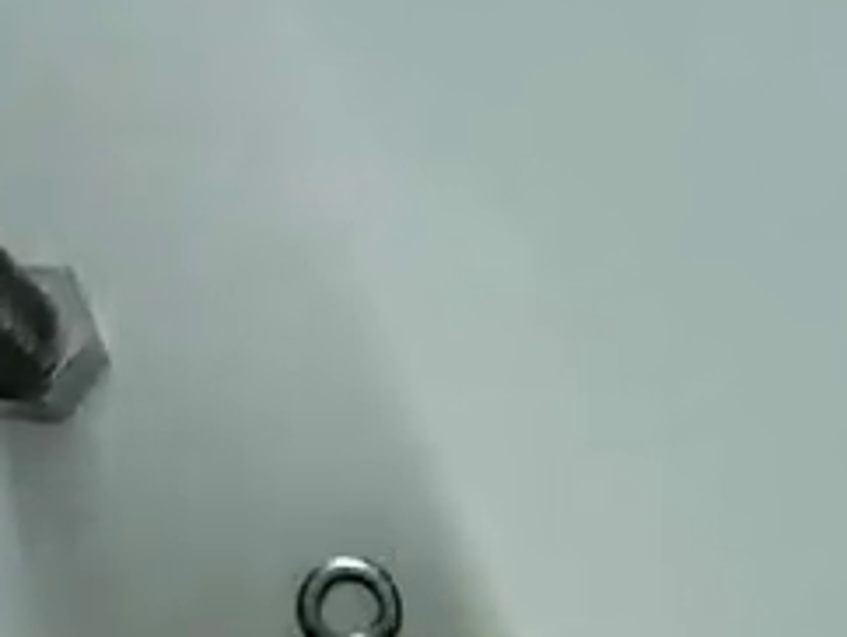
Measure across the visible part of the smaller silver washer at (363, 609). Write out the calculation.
Physical size ~ 1.9 cm
Endpoints: (299, 609), (400, 609)
Size in pixels = 400 - 299 = 101 px
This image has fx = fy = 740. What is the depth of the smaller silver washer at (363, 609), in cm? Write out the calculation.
Depth = focal length * physical size / size in pixels = 740 * 1.9 / 101 = 13.9 cm
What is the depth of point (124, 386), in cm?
14.7
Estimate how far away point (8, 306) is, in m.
0.12
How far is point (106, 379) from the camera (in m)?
0.15
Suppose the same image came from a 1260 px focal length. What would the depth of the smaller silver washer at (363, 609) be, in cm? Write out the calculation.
Depth = focal length * physical size / size in pixels = 1260 * 1.9 / 101 = 23.7 cm
